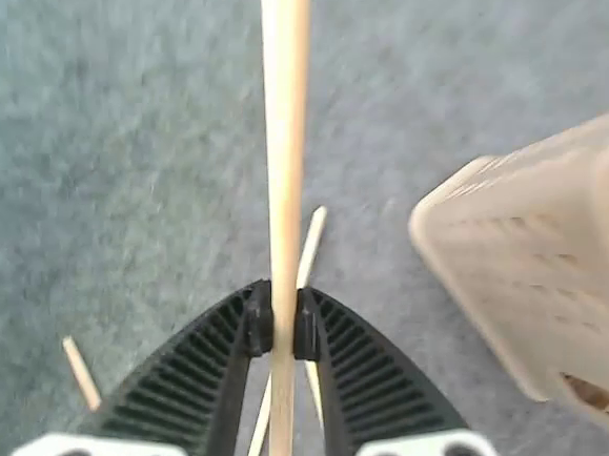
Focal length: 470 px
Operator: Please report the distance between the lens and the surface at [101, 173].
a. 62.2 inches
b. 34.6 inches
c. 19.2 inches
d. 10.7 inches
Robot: d
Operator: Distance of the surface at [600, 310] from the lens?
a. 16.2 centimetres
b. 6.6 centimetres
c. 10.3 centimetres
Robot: a
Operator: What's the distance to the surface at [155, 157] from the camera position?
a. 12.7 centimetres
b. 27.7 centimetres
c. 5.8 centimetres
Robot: b
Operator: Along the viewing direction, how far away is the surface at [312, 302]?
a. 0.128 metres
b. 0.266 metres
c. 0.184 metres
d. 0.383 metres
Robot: a
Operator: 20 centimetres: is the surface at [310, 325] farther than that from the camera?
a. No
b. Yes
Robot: a
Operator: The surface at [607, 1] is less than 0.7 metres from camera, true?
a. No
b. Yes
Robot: b
